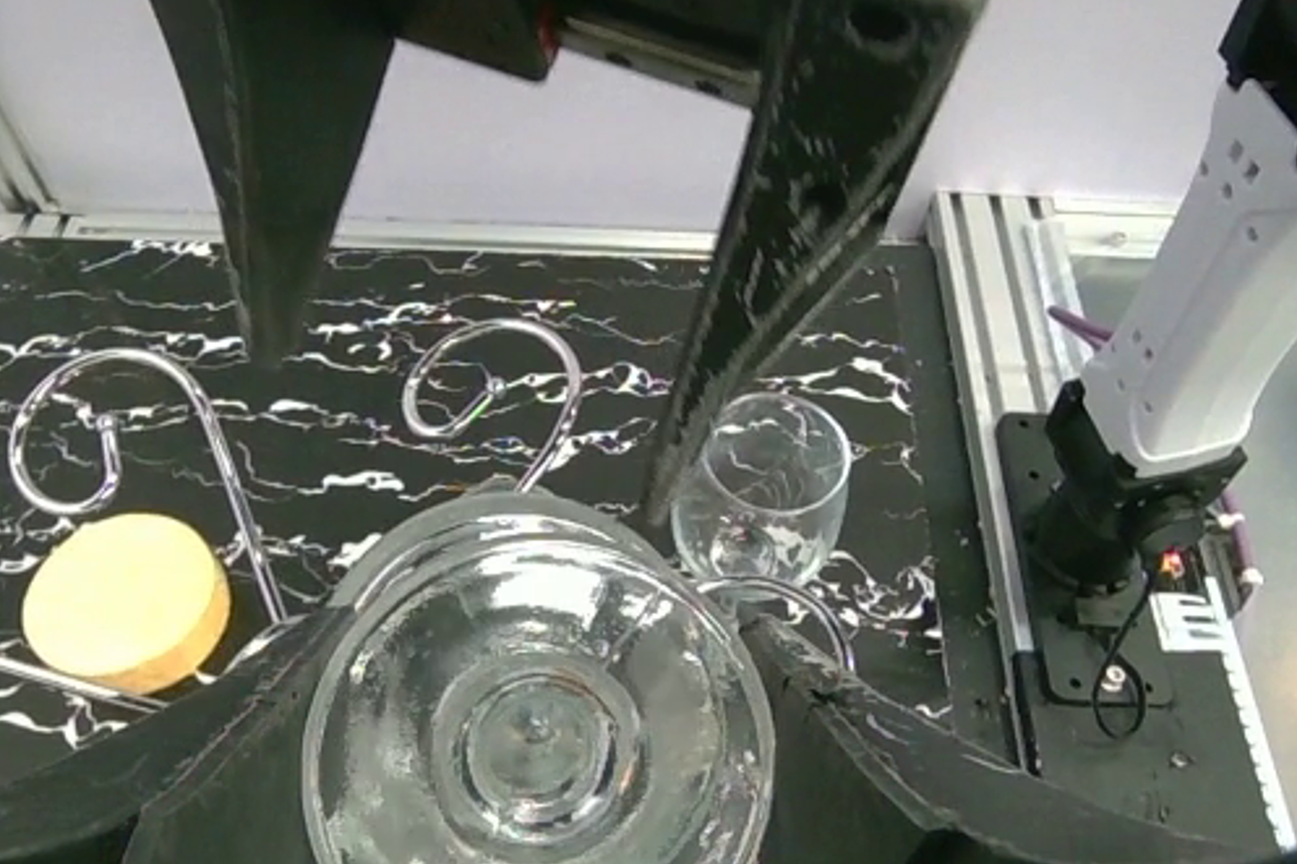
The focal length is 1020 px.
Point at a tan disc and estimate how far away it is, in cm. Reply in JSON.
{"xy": [126, 601], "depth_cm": 57.5}
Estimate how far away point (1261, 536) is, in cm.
63.7
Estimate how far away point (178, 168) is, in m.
0.808
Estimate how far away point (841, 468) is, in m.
0.435
